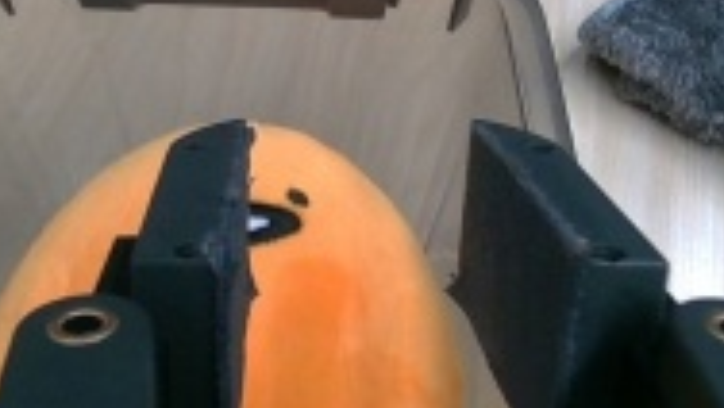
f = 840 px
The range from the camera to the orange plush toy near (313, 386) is 18.3 cm.
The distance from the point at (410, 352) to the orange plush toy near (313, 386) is 3.1 cm.
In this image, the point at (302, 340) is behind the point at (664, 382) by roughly 10.9 cm.
